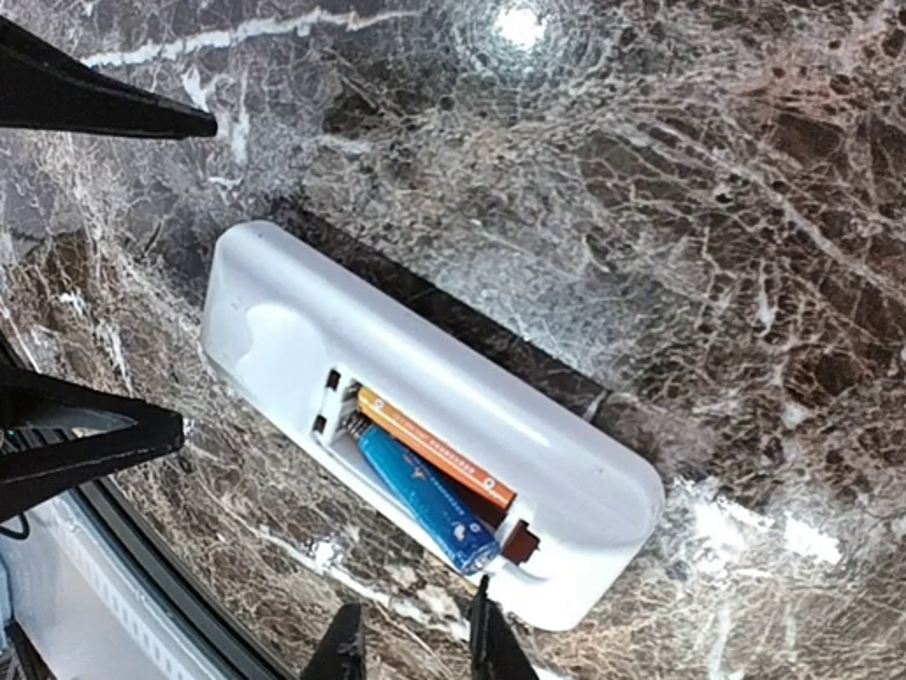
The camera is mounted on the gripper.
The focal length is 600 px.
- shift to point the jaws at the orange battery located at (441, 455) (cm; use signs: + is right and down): +0.5, -0.6
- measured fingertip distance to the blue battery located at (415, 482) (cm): 3.9
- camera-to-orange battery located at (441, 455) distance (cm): 12.8
